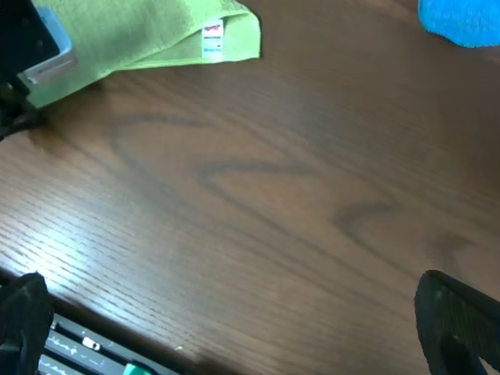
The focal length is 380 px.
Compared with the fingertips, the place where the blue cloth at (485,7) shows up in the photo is higher.
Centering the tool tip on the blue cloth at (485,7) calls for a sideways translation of 26 centimetres right.
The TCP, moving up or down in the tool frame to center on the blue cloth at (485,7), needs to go 6 centimetres up.
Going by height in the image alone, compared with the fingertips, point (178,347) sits lower.
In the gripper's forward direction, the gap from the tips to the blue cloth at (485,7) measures 34 centimetres.
